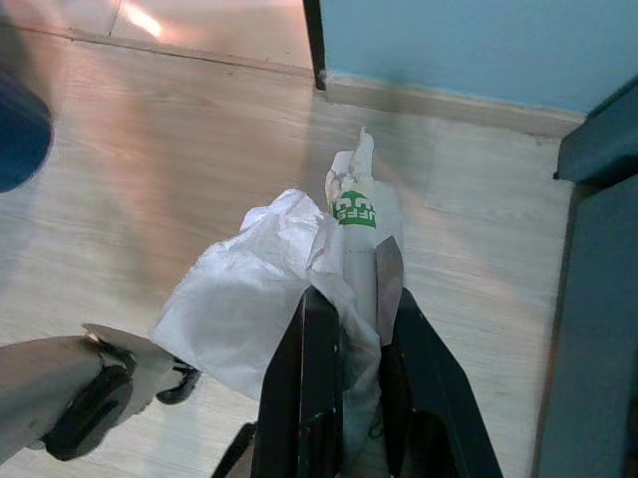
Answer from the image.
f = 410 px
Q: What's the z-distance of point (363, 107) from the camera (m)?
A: 0.724
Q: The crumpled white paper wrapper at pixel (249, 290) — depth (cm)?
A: 12.2
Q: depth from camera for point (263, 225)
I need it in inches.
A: 5.0
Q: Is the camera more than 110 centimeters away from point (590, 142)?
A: No.
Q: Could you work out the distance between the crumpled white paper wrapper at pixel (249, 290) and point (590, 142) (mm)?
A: 671
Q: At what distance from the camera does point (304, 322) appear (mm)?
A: 78
